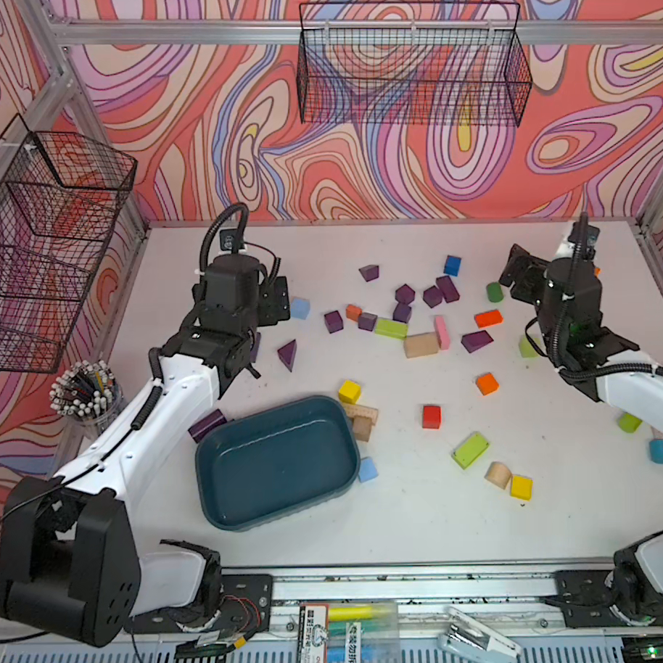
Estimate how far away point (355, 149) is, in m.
1.126
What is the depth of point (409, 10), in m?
0.913
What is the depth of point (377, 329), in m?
1.040
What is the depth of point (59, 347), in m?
0.656
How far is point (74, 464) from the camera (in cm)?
45.1
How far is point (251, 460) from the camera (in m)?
0.891
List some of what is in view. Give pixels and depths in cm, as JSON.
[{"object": "purple cube brick", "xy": [449, 291], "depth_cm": 109.6}, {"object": "yellow cube brick", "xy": [521, 488], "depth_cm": 85.3}, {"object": "natural wood block", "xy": [418, 345], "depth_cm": 101.7}, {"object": "round wood brick", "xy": [498, 473], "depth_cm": 86.1}, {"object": "lime green long brick", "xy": [397, 330], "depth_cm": 103.9}]
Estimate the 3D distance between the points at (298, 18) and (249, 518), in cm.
77.8
